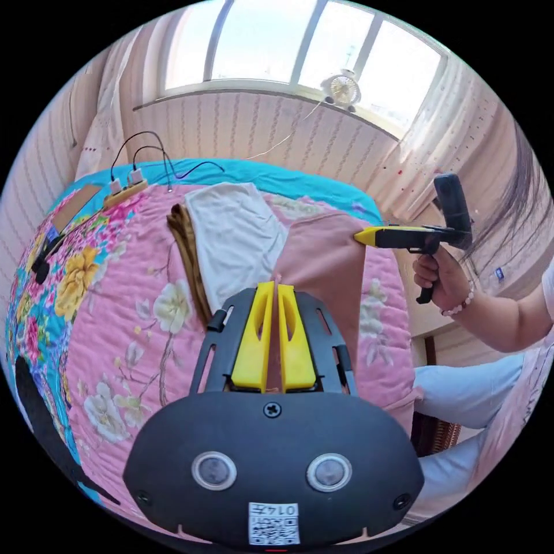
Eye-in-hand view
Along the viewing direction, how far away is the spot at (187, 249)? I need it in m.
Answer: Approximately 0.323 m.
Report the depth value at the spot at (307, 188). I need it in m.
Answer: Approximately 0.553 m.
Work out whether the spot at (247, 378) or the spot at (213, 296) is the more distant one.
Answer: The spot at (213, 296).
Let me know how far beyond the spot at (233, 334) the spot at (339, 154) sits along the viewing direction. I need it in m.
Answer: Approximately 0.876 m.
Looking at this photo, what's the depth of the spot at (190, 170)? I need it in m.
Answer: Approximately 0.486 m.
